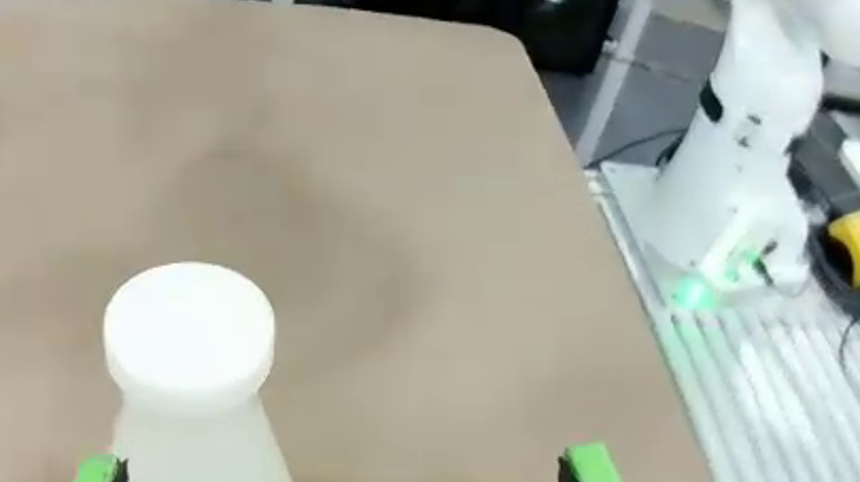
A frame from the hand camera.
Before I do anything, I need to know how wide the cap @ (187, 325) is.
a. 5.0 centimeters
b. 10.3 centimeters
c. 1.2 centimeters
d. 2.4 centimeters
a

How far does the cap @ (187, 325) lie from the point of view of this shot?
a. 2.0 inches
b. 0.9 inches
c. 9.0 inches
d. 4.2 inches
c

